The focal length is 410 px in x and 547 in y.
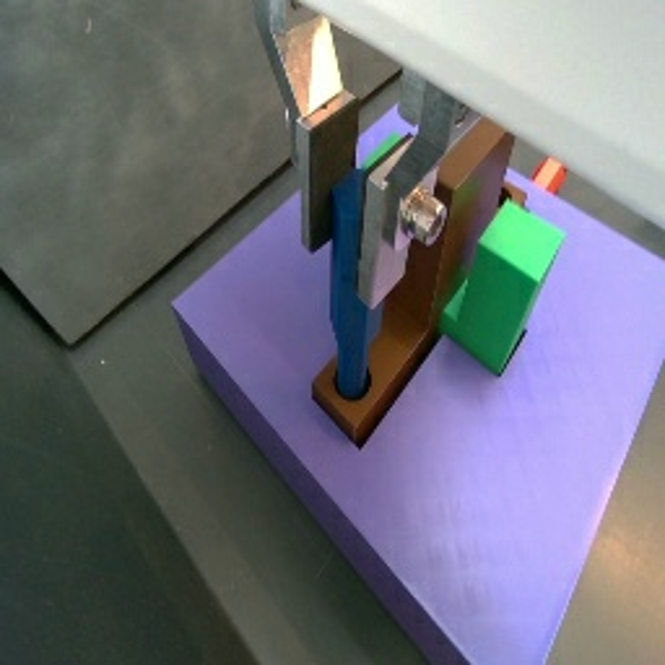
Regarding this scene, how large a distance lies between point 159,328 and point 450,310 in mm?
213

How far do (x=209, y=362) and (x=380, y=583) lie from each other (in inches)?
5.30

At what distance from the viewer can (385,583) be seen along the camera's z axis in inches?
7.47

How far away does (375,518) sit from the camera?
0.185 m

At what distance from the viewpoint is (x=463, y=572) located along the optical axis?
0.568ft

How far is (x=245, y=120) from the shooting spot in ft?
1.197

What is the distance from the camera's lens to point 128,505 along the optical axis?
0.708 feet

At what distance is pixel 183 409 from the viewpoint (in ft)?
0.905

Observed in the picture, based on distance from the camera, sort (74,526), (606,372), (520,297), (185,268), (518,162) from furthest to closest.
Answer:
1. (518,162)
2. (185,268)
3. (606,372)
4. (520,297)
5. (74,526)

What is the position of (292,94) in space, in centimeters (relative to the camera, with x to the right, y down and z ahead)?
(-1.0, -5.5, 12.3)

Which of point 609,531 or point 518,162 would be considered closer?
point 609,531

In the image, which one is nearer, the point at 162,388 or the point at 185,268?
the point at 162,388

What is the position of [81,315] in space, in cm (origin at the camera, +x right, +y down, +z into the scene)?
(-17.9, -1.1, 29.8)

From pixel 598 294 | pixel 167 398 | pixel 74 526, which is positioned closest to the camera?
pixel 74 526

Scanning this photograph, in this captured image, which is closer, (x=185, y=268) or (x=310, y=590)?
(x=310, y=590)

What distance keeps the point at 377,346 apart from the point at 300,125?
112 millimetres

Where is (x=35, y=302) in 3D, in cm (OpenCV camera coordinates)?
(-20.4, -1.7, 28.4)

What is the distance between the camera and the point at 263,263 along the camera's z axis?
26.1cm

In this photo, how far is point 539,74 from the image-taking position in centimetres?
6.1

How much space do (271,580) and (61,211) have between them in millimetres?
242

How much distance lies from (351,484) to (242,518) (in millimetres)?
83

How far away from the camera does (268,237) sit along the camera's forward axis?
0.892 ft

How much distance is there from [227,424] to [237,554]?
0.212ft
